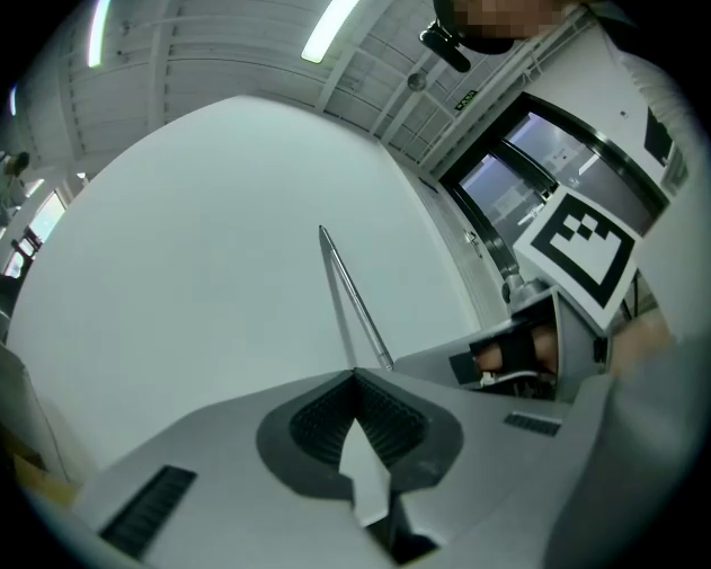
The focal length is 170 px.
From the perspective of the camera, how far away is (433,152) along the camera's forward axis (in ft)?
6.517

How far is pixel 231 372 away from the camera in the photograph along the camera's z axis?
209 mm

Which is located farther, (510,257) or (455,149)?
(455,149)

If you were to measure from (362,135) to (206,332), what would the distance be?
2109 millimetres

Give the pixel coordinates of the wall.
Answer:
(352, 301)

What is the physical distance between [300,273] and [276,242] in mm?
94

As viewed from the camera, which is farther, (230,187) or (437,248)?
(437,248)

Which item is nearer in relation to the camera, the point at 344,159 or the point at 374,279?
the point at 374,279

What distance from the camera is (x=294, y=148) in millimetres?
644

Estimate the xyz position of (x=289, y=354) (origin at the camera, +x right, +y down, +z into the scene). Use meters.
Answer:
(-0.113, 0.119, 0.265)

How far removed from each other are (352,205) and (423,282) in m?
0.375

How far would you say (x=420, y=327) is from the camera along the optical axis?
44.7cm

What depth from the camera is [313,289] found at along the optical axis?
35.0cm

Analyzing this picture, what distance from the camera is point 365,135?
1.555m

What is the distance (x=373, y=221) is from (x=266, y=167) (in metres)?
0.432

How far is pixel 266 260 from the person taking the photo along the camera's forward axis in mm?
328

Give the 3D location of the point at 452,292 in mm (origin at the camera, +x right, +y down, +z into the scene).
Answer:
(399, 32, 643)

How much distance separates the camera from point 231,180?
0.383 metres
